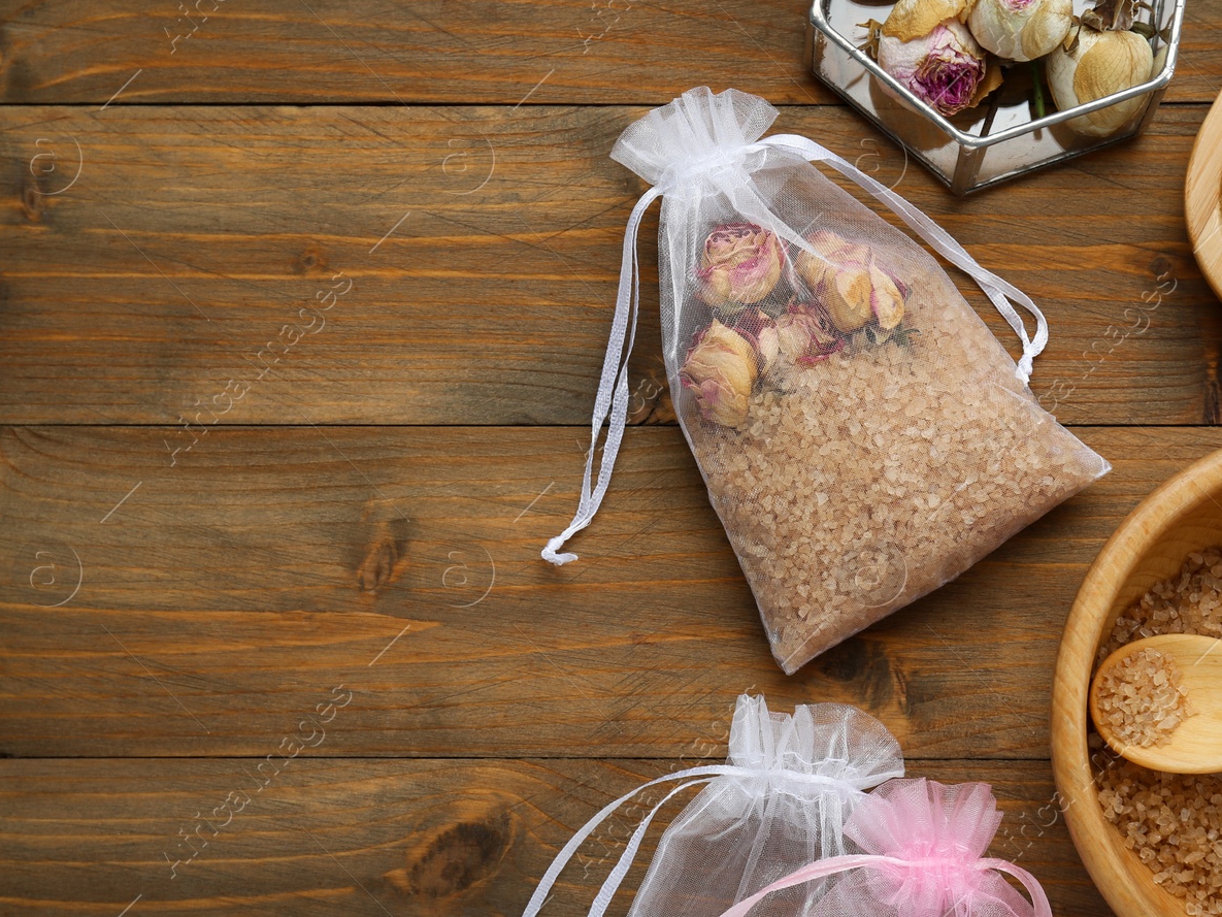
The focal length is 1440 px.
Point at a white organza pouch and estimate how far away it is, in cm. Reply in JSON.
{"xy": [825, 374], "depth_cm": 35.5}
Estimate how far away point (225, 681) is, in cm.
38.1
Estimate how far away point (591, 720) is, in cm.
37.5
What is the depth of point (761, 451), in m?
0.355
